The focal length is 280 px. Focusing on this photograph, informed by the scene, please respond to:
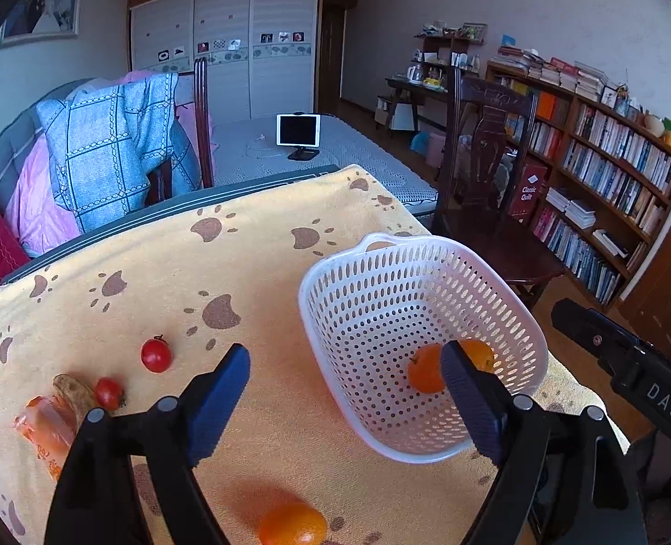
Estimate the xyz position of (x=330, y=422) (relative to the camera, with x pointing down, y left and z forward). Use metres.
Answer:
(0.115, 0.004, 0.195)

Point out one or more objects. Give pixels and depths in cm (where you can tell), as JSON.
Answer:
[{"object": "orange plastic wrapper", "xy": [45, 430]}, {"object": "white basket", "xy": [338, 261], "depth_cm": 21.8}, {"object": "tablet", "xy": [298, 130], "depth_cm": 127.3}, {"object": "yellow paw-print cloth", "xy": [256, 265], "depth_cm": 30.8}, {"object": "brownish banana", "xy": [75, 393]}, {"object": "blue checked blanket", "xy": [114, 151]}]

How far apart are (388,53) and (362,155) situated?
9.046 ft

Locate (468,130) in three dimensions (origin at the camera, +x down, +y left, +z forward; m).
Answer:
(-1.162, -1.072, 1.902)

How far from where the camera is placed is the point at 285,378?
21.9 centimetres

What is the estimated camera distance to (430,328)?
0.258 m

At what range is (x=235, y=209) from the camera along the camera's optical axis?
36.7cm

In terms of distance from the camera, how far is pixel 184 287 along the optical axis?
27.8cm

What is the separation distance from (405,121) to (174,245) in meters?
3.254

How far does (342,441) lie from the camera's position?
7.26 inches

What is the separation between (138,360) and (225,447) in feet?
0.397

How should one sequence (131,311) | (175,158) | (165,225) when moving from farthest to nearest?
1. (175,158)
2. (165,225)
3. (131,311)

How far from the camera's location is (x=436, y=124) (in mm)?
2606

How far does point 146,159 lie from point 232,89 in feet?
10.044

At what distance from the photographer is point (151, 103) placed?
0.479 m

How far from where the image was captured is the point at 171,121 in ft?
1.754

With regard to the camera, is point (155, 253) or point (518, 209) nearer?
point (155, 253)

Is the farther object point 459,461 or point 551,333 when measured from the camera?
point 551,333
